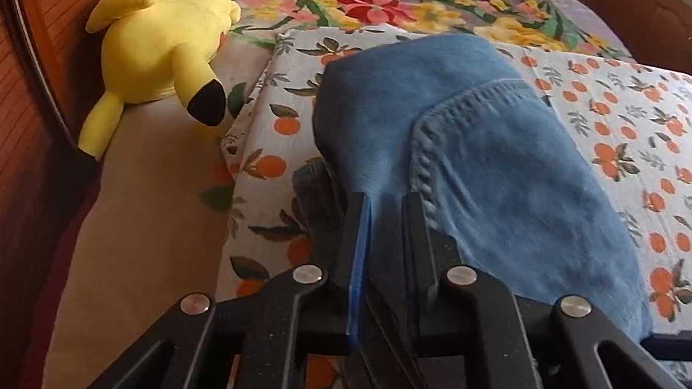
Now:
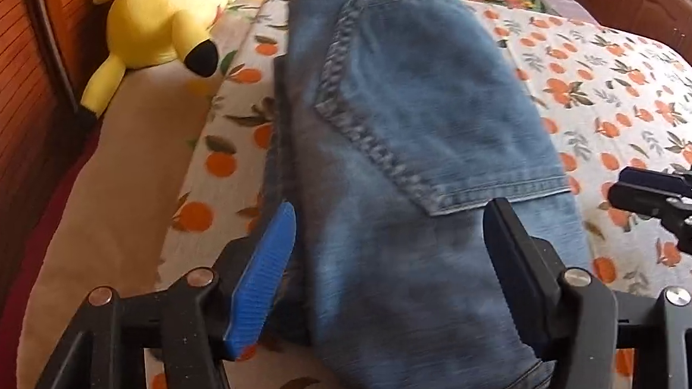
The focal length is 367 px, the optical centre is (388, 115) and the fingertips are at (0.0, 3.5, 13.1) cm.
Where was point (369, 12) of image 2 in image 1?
[445, 138]
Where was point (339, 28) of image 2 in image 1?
[415, 172]
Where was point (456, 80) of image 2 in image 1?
[556, 212]
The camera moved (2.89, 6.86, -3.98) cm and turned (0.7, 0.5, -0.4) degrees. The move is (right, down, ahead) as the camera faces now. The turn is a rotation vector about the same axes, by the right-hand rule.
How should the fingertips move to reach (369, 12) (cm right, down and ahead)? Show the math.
Match in image 1: (445, 138)
Lens distortion: small
With the camera's turn undone = (445, 138) rotated by (-0.7, -0.5, 0.4) degrees = (442, 143)
Parallax in y = 143 - 12 = 131 px
Pixels from centre = 143 - 115 = 28 px
Depth = (focal length * move down - pixels from centre * move ahead) / parallax = (367 * 6.86 - 28 * (-3.98)) / 131 = (2517.62 - (-111.44)) / 131 = 2629.06 / 131 = 20.1 cm
Right of the camera ~ -1.1 cm
Down from the camera ~ -5.8 cm
Offset = (right, down, depth) - fingertips = (-1.1, -5.8, 20.1) - (0.0, 3.5, 13.1) = (-1.1, -9.3, 7.0) cm
Would the fingertips close on that exact spot? no
